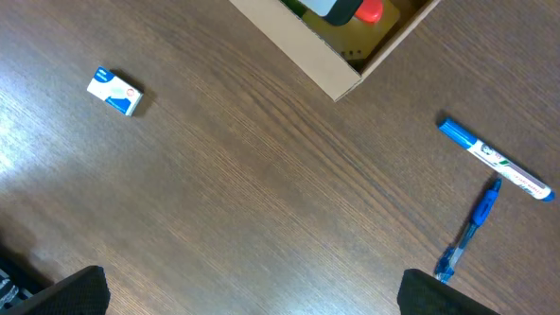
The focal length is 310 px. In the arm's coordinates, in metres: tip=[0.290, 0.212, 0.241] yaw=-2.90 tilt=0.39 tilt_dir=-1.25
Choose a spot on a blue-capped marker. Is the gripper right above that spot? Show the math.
Blue-capped marker: at (460, 135)
Going straight down, the gripper lands at: (262, 191)
Offset right in the picture ~ 0.207 m
Offset up in the picture ~ 0.062 m
Picture right, in the arm's axes = (cos(yaw), sin(yaw)) = (cos(-2.90), sin(-2.90)) = (-0.971, -0.239)
Picture up, in the arm's axes = (-sin(yaw), cos(yaw)) = (0.239, -0.971)
Move = offset right * picture right + offset up * picture up = 0.207 * (-0.971, -0.239) + 0.062 * (0.239, -0.971) = (-0.186, -0.110) m
New position = tip + move = (0.290, 0.212) + (-0.186, -0.110) = (0.104, 0.102) m
Distance to move = sqrt((-0.186)**2 + (-0.110)**2) = 0.216 m
Lined up (within 0.02 m)? 0.216 >= 0.02, so no
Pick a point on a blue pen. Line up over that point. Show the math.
Blue pen: at (449, 259)
Going straight down, the gripper lands at: (262, 191)
Offset right in the picture ~ 0.208 m
Offset up in the picture ~ -0.073 m
Picture right, in the arm's axes = (cos(yaw), sin(yaw)) = (cos(-2.90), sin(-2.90)) = (-0.971, -0.239)
Picture up, in the arm's axes = (-sin(yaw), cos(yaw)) = (0.239, -0.971)
Move = offset right * picture right + offset up * picture up = 0.208 * (-0.971, -0.239) + (-0.073) * (0.239, -0.971) = (-0.219, 0.021) m
New position = tip + move = (0.290, 0.212) + (-0.219, 0.021) = (0.071, 0.233) m
Distance to move = sqrt((-0.219)**2 + 0.021**2) = 0.220 m
Lined up before the move (within 0.02 m)? 0.220 >= 0.02, so no
